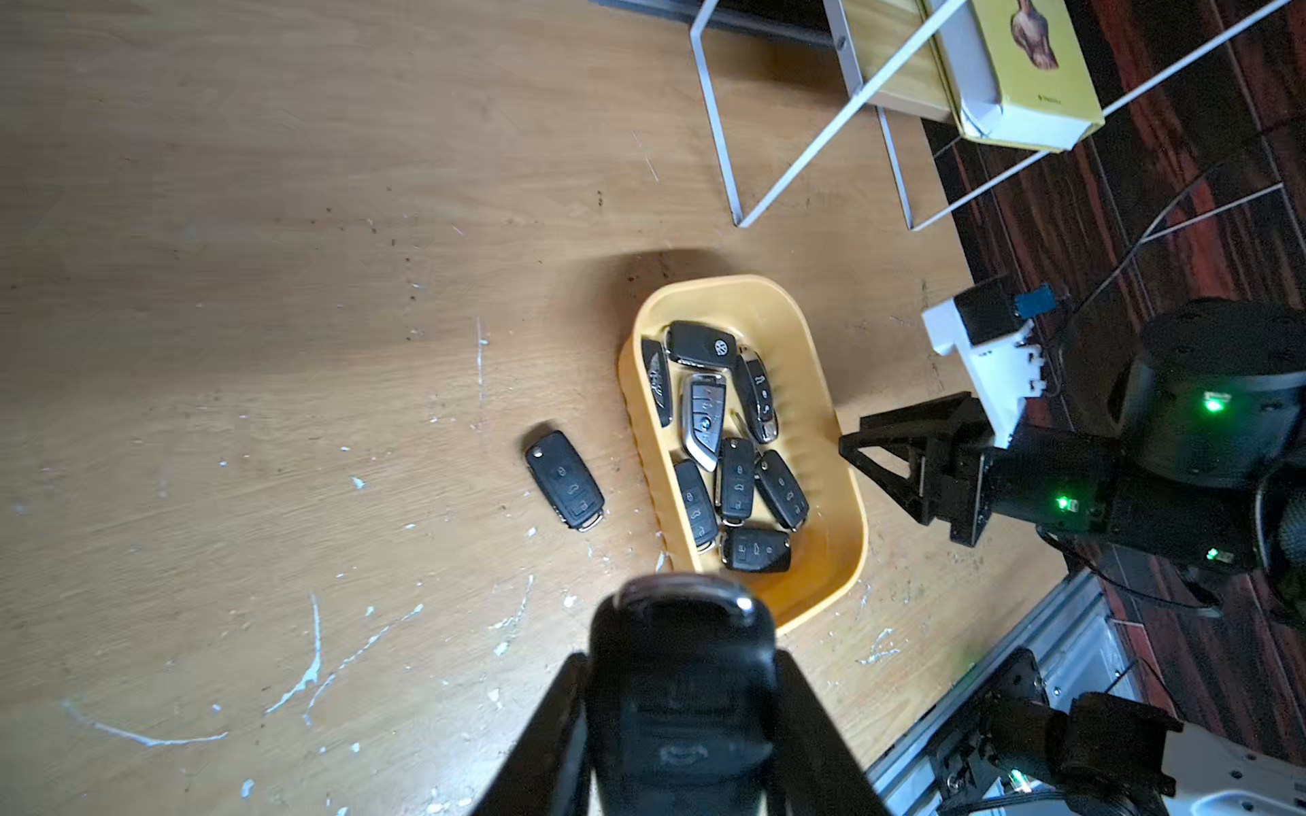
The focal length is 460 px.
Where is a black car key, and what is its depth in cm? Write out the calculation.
Pixel: (564, 480)
Opposite edges: (538, 440), (593, 525)
Span in pixels = √((593 - 538)² + (525 - 440)²) = 101 px
Physical span ≈ 6.9 cm
Distance = focal length × physical span / span in pixels = 460 × 6.9 / 101 = 31.4 cm
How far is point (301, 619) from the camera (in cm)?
25.5
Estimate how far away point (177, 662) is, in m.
0.231
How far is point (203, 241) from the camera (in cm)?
26.8
